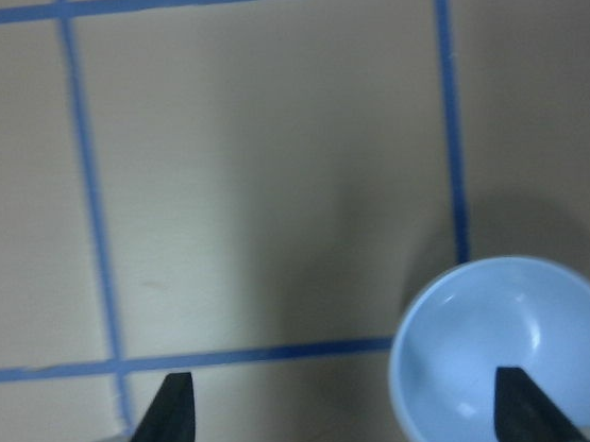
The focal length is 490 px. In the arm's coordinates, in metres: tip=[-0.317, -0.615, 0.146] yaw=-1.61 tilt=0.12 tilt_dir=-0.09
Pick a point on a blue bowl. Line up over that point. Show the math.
Blue bowl: at (525, 312)
Where the gripper would land: (323, 293)
Error right in the picture ~ 0.130 m
Error up in the picture ~ -0.015 m
Picture right, in the arm's axes = (cos(yaw), sin(yaw)) = (cos(-1.61), sin(-1.61)) = (-0.039, -0.999)
Picture up, in the arm's axes = (-sin(yaw), cos(yaw)) = (0.999, -0.039)
Move = error right * picture right + error up * picture up = 0.130 * (-0.039, -0.999) + (-0.015) * (0.999, -0.039) = (-0.020, -0.129) m
Target = tip + move = (-0.317, -0.615) + (-0.020, -0.129) = (-0.337, -0.744) m
Distance to move = sqrt((-0.020)**2 + (-0.129)**2) = 0.131 m
Lined up before moving (within 0.02 m)? 0.131 >= 0.02, so no
